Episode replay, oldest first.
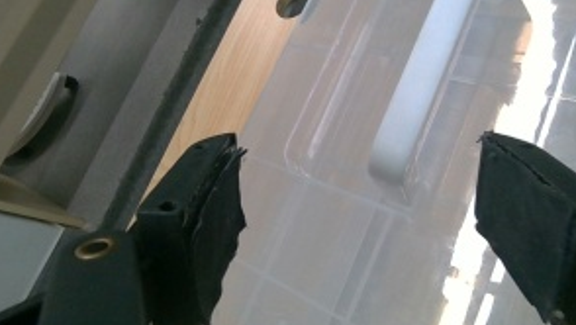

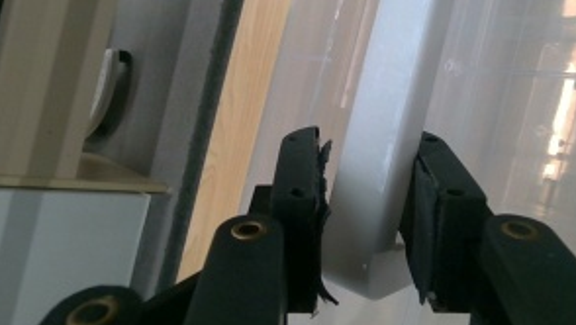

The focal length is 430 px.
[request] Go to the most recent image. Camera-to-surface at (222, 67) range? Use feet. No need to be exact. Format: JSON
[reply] {"answer_ft": 5}
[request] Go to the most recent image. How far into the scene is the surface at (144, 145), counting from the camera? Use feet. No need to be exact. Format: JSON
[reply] {"answer_ft": 6}
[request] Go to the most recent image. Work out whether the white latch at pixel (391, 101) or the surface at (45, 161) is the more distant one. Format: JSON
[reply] {"answer": "surface at (45, 161)"}
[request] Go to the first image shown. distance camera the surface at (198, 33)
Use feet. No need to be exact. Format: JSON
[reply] {"answer_ft": 5}
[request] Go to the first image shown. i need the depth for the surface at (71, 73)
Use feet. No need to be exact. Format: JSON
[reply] {"answer_ft": 6}
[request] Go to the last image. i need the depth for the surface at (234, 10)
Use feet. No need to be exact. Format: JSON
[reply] {"answer_ft": 5}
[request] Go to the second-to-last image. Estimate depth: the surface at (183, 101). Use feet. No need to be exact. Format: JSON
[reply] {"answer_ft": 5}
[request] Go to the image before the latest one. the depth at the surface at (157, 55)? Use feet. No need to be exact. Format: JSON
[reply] {"answer_ft": 5}
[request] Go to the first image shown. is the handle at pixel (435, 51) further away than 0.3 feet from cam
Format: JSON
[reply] {"answer": true}
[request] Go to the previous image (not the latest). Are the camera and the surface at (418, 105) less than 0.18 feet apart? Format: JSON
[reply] {"answer": false}
